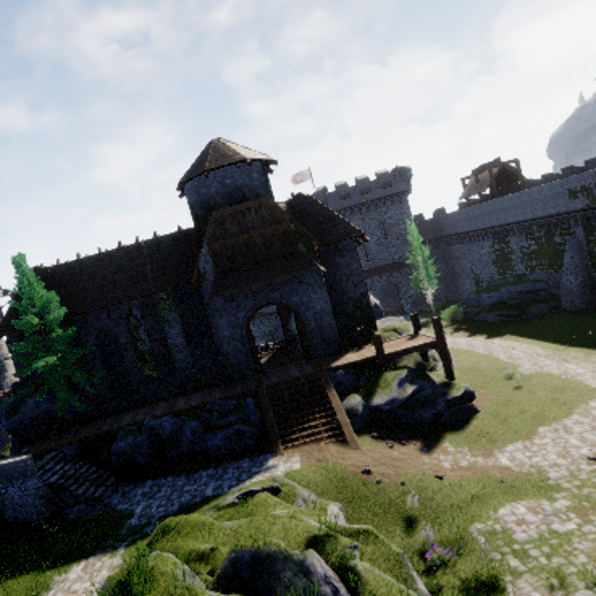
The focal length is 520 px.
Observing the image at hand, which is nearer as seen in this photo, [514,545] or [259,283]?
[514,545]

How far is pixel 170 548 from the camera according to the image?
13.4m

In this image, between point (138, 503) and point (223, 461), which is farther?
point (223, 461)

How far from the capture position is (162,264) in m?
29.8

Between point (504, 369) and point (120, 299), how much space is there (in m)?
23.0

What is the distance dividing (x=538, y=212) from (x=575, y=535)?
36904 millimetres

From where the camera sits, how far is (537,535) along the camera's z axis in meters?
15.5

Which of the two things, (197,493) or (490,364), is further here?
(490,364)

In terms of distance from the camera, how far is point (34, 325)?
25.5 m

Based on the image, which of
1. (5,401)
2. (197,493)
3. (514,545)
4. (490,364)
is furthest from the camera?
(490,364)

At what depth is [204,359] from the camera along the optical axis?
29672 millimetres

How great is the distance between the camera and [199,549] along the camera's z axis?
13.2 m

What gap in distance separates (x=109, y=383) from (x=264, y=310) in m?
37.3

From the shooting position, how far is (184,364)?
97.1ft

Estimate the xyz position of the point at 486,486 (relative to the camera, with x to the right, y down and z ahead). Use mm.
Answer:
(6503, 6677, 18789)

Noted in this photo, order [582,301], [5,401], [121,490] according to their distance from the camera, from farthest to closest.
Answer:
[582,301] > [5,401] > [121,490]

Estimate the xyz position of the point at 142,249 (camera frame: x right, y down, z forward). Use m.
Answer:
(-9.46, -2.89, 30.41)

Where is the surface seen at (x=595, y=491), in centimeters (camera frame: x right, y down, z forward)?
(918, 612, 1718)

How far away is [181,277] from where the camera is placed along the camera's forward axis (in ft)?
96.3

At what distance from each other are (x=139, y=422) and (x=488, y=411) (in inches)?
650

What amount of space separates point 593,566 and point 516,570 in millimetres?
1821

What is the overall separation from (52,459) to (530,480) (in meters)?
19.3

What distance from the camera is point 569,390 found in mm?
26341
